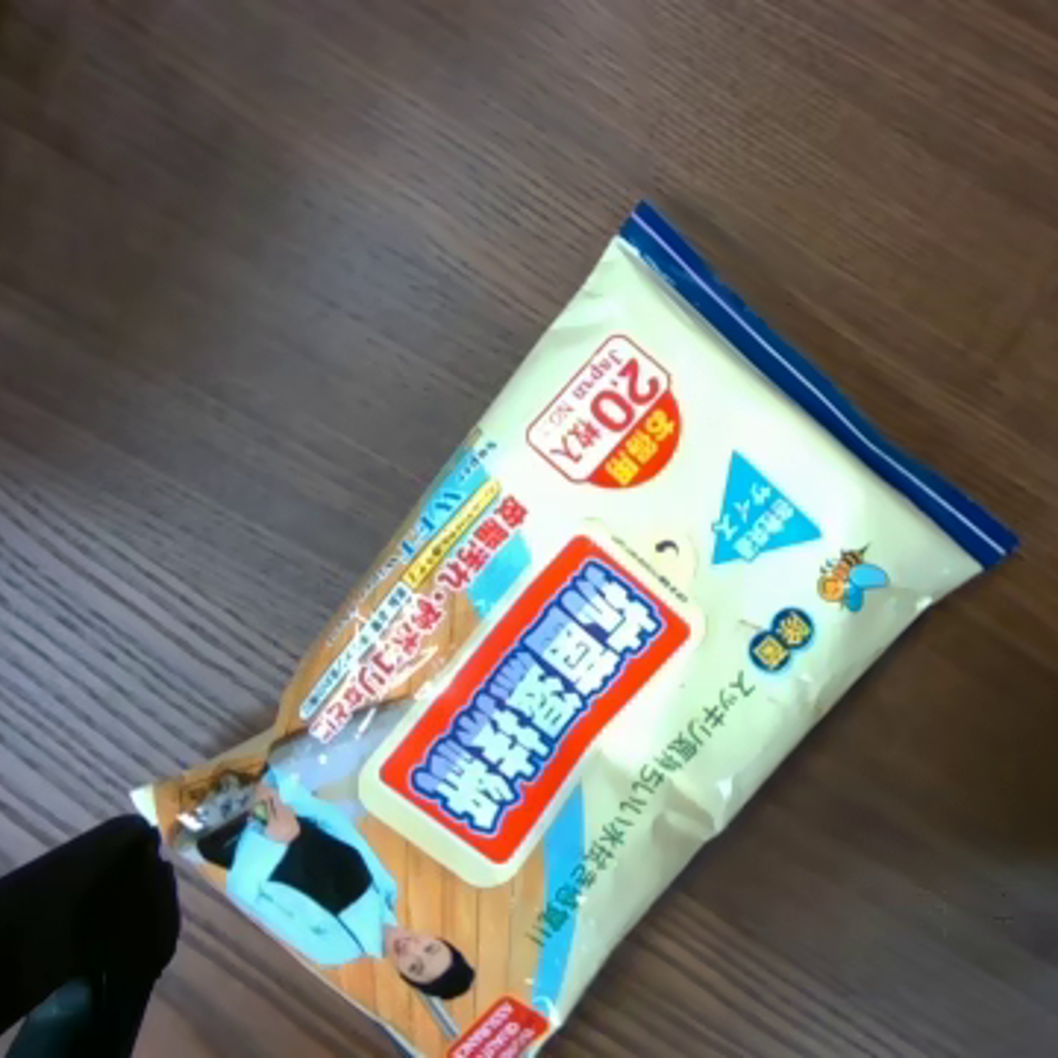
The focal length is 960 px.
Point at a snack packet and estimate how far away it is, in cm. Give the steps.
Position in the image: (680, 545)
Edge pixels: (297, 955), (822, 380)
Size in pixels = sqrt((822 - 297)^2 + (955 - 380)^2) = 779 px
True size ≈ 20.8 cm
Depth = focal length * true size / size in pixels = 960 * 20.8 / 779 = 25.6 cm
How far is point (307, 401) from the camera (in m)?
0.281
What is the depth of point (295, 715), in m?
0.252
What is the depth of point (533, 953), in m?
0.254
